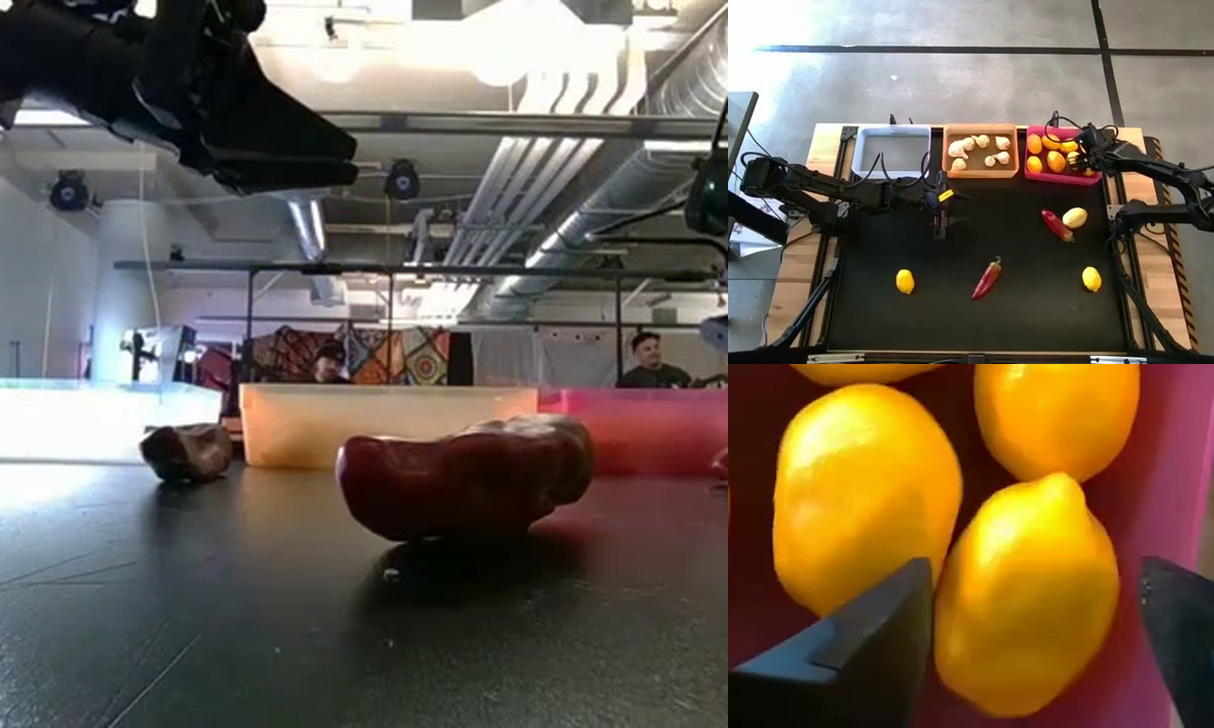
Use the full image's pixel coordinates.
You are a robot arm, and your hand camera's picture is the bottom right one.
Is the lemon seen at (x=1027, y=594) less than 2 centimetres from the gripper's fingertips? yes
